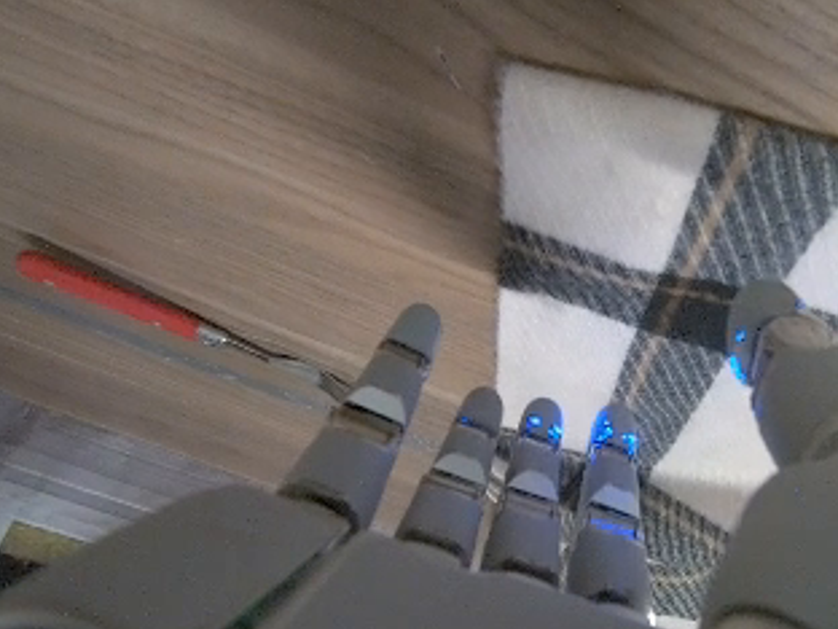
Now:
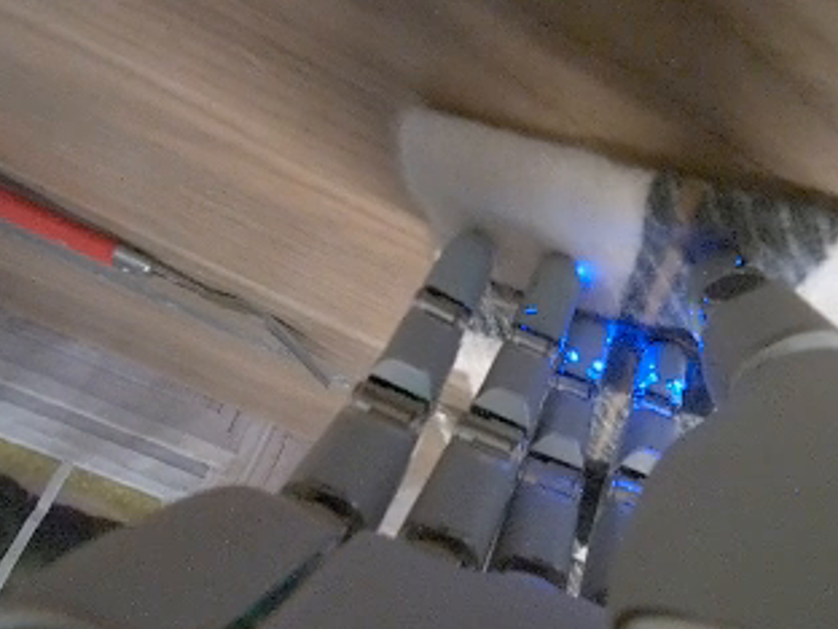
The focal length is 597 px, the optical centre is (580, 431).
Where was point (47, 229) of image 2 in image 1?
[145, 314]
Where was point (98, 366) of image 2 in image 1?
[132, 456]
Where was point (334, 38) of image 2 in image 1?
[433, 142]
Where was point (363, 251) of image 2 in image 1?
[424, 299]
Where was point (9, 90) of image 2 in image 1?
[154, 201]
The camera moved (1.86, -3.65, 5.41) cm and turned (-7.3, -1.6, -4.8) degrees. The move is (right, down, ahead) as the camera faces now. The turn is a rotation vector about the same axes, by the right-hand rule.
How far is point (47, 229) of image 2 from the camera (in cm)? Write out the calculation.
Same point in image 1: (145, 314)
Lens distortion: small, but non-square pixels can throw off triangulation
Depth ≈ 26.9 cm
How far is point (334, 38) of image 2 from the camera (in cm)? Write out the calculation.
Same point in image 1: (433, 142)
Lens distortion: small, but non-square pixels can throw off triangulation
Depth ≈ 12.7 cm
